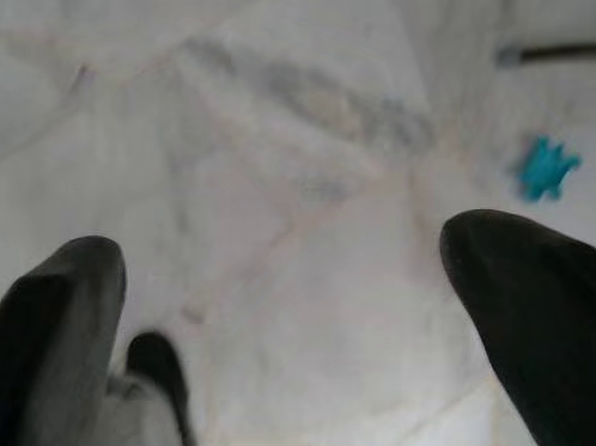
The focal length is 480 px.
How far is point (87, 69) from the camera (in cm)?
68.7
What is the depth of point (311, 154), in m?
0.68
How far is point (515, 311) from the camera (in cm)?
7.8
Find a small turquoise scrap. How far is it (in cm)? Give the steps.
Pixel: (546, 167)
Opposite edges: (533, 201), (562, 144)
Apparent span = √((562 - 533)² + (201 - 144)²) = 64 px
Real span ≈ 9.2 cm
Distance from the camera = focal length · real span / apparent span = 480 · 9.2 / 64 = 69.0 cm
